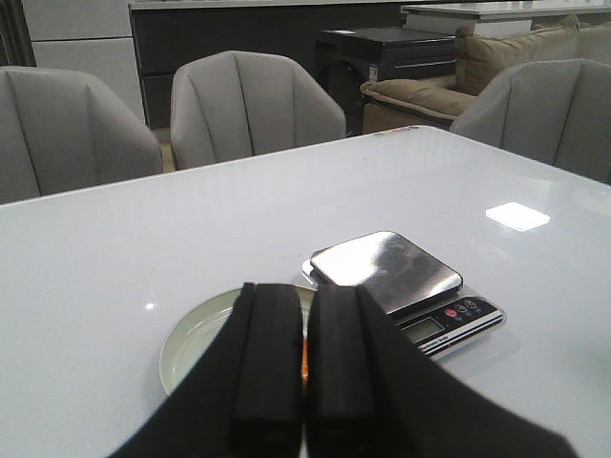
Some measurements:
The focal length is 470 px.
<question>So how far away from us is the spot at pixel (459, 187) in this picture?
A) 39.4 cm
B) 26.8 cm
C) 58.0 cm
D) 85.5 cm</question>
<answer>D</answer>
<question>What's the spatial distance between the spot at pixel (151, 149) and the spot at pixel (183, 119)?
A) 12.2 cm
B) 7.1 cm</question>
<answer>A</answer>
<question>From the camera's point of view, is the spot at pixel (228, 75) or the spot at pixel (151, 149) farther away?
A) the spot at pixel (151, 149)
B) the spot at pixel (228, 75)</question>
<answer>B</answer>
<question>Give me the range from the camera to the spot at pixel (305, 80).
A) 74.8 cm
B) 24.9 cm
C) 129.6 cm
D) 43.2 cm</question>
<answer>C</answer>
